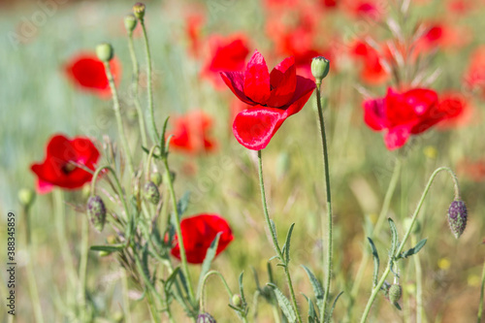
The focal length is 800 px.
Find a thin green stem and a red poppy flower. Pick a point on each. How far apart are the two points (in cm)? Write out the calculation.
Thin green stem: pixel (407, 235), depth ≈ 38.6 cm
Red poppy flower: pixel (266, 99), depth ≈ 38.8 cm
Offset across the image ≈ 9.4 cm
Depth offset = 38.8 − 38.6 = 0.2 cm
Distance = √(offset across the image² + depth offset²) = √(9.4² + 0.2²) = 9.4 cm
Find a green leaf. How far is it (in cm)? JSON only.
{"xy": [208, 261], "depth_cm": 43.7}
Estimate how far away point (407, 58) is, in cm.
55.8
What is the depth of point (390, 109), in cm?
48.1
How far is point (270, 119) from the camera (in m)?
0.377
